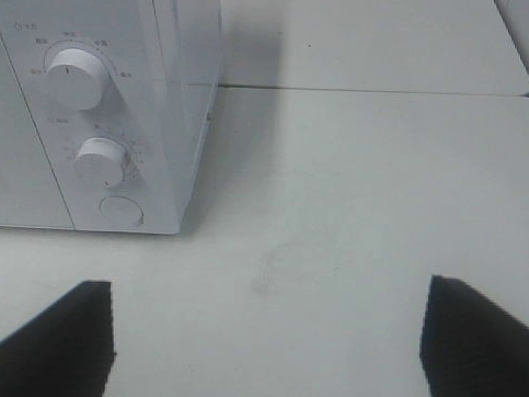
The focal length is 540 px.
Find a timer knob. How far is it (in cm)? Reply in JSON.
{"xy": [101, 161], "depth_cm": 40.5}
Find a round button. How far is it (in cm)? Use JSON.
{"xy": [77, 76], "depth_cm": 35.2}
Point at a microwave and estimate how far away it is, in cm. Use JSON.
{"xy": [69, 48], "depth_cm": 35.4}
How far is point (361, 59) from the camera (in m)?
0.72
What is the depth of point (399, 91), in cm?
67.5
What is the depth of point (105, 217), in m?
0.48
